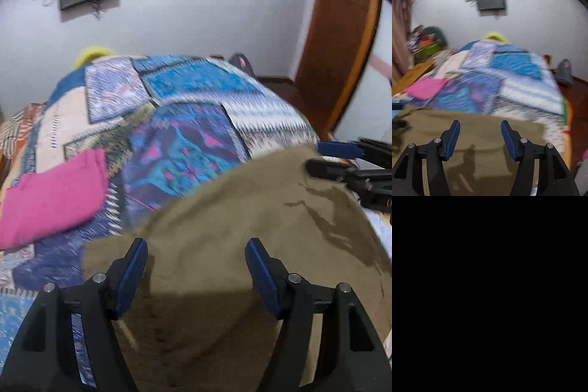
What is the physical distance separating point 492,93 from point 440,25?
1820mm

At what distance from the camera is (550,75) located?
1.201 ft

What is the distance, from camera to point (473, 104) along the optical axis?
0.268 m

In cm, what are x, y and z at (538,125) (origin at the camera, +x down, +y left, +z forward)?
(6.6, -12.2, 20.1)

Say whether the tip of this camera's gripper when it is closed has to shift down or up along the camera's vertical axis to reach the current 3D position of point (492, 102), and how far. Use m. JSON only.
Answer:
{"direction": "up", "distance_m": 0.028}

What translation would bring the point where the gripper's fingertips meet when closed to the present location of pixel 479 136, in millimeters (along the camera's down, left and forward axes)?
(39, 9, 52)

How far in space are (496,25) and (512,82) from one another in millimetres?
1293

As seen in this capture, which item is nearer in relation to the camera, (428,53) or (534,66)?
(534,66)

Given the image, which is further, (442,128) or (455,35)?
(455,35)

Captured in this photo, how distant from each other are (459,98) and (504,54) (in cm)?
41.1

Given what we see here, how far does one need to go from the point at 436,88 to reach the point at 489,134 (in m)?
0.323

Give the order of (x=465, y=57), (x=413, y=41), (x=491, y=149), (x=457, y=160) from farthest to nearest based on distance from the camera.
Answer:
(x=413, y=41) → (x=465, y=57) → (x=491, y=149) → (x=457, y=160)

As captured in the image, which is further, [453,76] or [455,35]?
[455,35]

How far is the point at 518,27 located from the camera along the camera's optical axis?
103.2cm

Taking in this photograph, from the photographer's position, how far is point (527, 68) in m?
0.365

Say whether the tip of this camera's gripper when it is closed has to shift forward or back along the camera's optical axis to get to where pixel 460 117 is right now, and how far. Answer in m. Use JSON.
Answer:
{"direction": "forward", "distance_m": 0.085}

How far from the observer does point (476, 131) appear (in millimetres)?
188

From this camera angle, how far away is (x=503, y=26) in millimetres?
1079

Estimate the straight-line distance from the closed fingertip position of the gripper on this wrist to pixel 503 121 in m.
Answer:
0.036

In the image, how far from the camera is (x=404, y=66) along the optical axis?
3.636 ft

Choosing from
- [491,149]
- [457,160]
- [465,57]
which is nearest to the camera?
[457,160]

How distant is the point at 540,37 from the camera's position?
103.9 cm

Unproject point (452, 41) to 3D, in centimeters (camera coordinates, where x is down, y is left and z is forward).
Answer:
(-106.4, 65.6, 138.5)

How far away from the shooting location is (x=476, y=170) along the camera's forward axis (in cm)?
12.7

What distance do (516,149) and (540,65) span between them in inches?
17.86

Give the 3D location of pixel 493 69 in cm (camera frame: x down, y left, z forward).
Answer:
(-10.5, -1.5, 33.8)

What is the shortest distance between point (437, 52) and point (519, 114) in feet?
5.812
